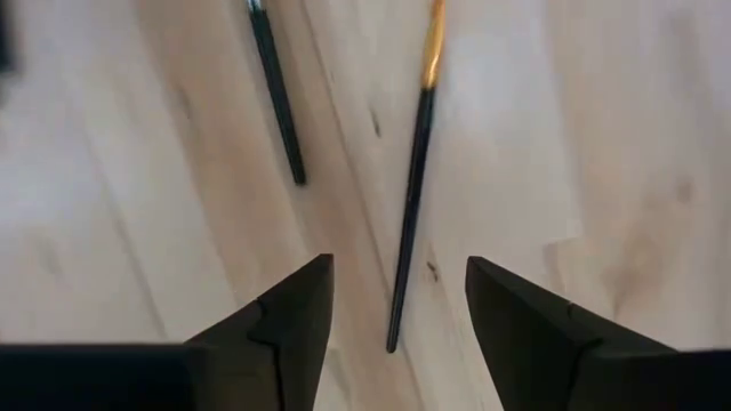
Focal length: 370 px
[INFO] wrist frame vert delta from the tool axis to the gold-ferruled brush at x=414, y=171 (m; positive means up): +0.01
[INFO] the gold-ferruled brush at x=414, y=171 side relative to gripper (left/right): right
[INFO] fingers to the gold-ferruled brush at x=414, y=171 forward along the tool axis (m): 0.07
